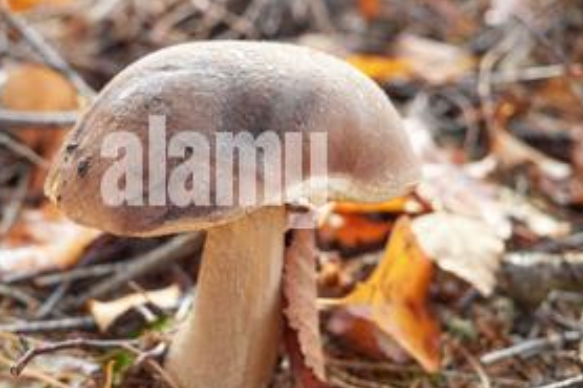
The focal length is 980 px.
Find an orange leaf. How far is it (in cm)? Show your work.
Position in the image: (403, 296)
Endpoints: (395, 225), (426, 370)
Size in the image = √((426 − 395)² + (370 − 225)²) = 148 px
True size ≈ 4.7 cm
Distance from the camera = focal length × true size / size in the image = 980 × 4.7 / 148 = 31.1 cm
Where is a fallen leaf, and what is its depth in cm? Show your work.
Position in the image: (303, 298)
Endpoints: (294, 229), (319, 380)
Size in the image = √((319 − 294)² + (380 − 229)²) = 153 px
True size ≈ 4.5 cm
Distance from the camera = focal length × true size / size in the image = 980 × 4.5 / 153 = 28.8 cm
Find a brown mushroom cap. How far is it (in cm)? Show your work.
Position in the image: (235, 108)
Endpoints: (63, 145), (395, 116)
Size in the image = √((395 − 63)² + (145 − 116)²) = 333 px
True size ≈ 8.5 cm
Distance from the camera = focal length × true size / size in the image = 980 × 8.5 / 333 = 25.0 cm
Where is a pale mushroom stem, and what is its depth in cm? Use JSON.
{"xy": [229, 326], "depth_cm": 28.2}
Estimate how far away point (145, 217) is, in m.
0.238
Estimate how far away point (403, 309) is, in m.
0.313
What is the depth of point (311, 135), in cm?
24.6
